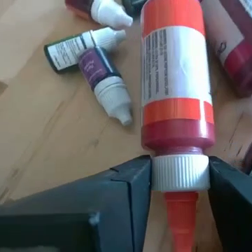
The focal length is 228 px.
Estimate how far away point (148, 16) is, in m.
0.11
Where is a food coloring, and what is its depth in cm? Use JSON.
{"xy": [175, 77], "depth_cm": 10.1}
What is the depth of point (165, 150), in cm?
9.8
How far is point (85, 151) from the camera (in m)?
0.13
